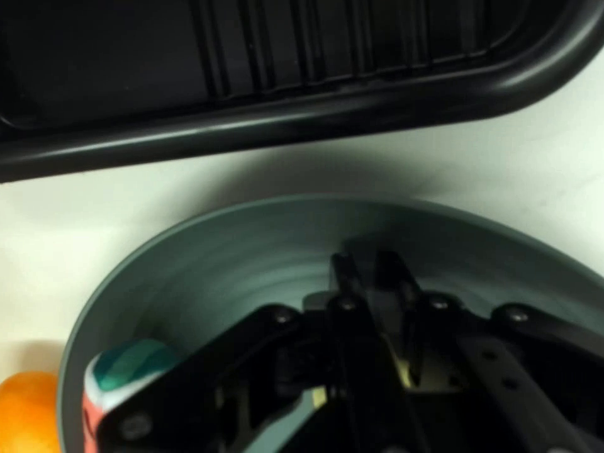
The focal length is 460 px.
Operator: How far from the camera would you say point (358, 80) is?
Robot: roughly 6.3 inches
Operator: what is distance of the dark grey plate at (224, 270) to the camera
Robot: roughly 7.3 inches
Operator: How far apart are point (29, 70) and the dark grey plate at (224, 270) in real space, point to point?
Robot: roughly 4.5 inches
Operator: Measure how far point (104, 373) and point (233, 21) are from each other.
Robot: roughly 5.3 inches
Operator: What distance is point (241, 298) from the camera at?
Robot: roughly 7.7 inches
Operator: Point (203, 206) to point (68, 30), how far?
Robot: roughly 3.3 inches
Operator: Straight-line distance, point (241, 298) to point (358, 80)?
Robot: roughly 3.9 inches
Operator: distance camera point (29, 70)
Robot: roughly 7.2 inches
